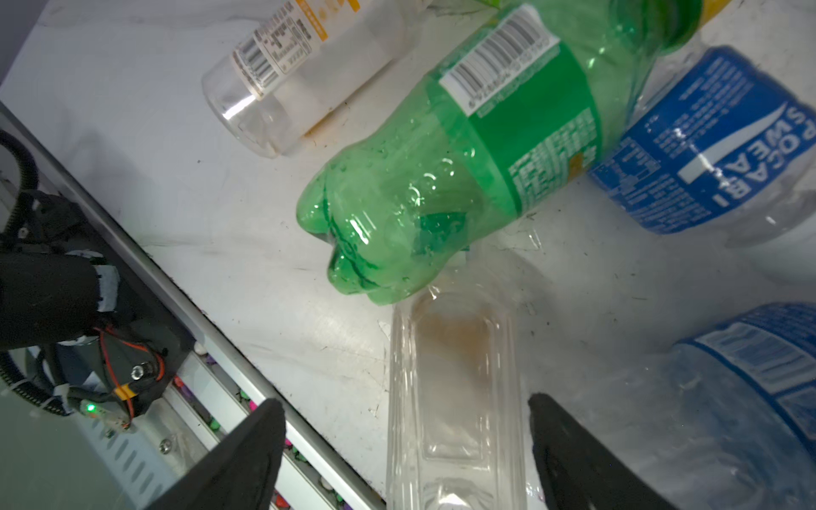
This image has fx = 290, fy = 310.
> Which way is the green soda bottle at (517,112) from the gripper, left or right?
right
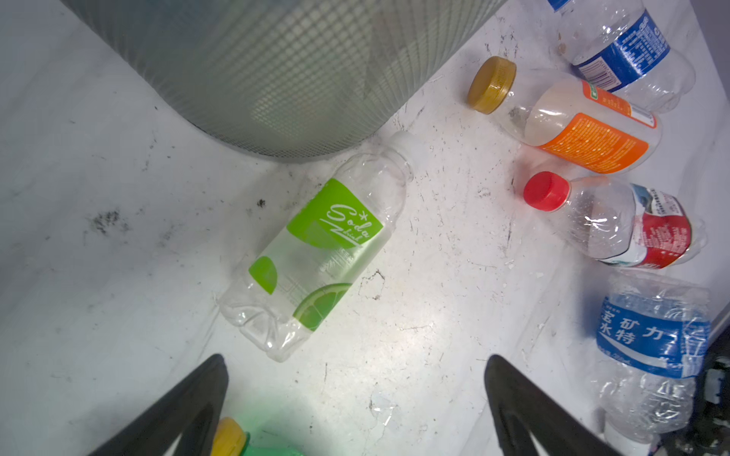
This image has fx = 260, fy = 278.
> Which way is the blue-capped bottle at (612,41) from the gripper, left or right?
right
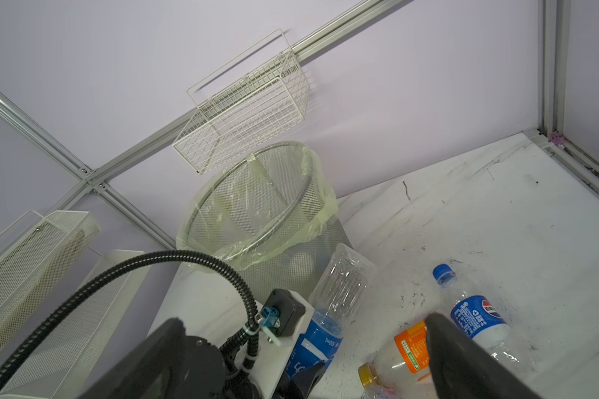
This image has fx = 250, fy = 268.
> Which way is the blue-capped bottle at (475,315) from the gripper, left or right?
right
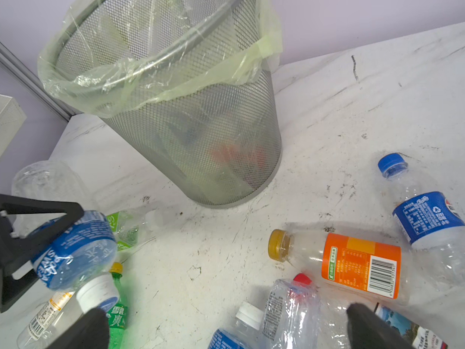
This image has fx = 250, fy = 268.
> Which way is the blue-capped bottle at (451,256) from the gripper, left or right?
right
